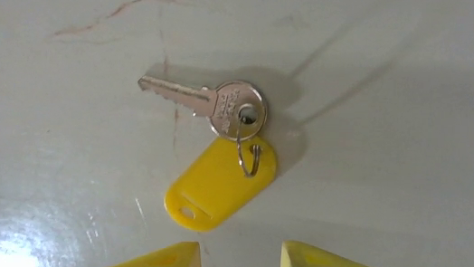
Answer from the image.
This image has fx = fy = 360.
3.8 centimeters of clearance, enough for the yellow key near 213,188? yep
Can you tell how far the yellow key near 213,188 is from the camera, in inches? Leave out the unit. 4.6
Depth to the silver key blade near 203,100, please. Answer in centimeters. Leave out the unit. 10.5
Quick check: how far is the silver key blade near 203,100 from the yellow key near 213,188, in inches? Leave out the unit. 1.2
